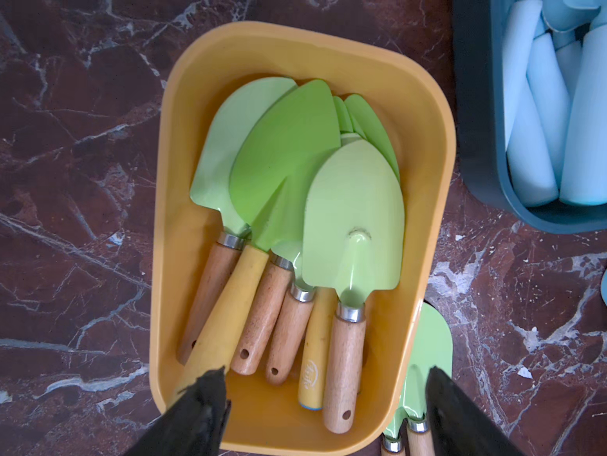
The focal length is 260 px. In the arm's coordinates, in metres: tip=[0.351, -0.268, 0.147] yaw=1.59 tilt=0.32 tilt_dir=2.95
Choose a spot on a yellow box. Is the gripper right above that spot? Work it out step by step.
Yellow box: pixel (200, 53)
Going straight down, the gripper lands at: (314, 284)
Gap right in the picture ≈ -0.060 m
Gap up in the picture ≈ 0.132 m
Picture right, in the arm's axes = (cos(yaw), sin(yaw)) = (cos(1.59), sin(1.59)) = (-0.019, 1.000)
Picture up, in the arm's axes = (-sin(yaw), cos(yaw)) = (-1.000, -0.019)
Move = gap right × picture right + gap up × picture up = -0.060 × (-0.019, 1.000) + 0.132 × (-1.000, -0.019) = (-0.131, -0.063) m
Target = tip + move = (0.351, -0.268) + (-0.131, -0.063) = (0.220, -0.331) m
Length of the move = √((-0.131)² + (-0.063)²) = 0.145 m
Lined up (within 0.02 m)? 0.145 ≥ 0.02, so no
